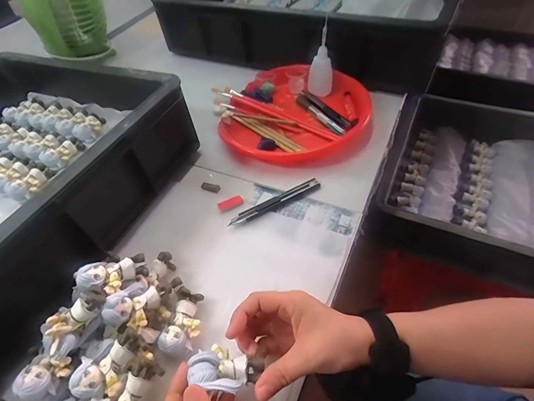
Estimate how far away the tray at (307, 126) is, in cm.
52.7
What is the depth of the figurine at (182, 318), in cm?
32.2
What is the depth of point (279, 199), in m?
0.422
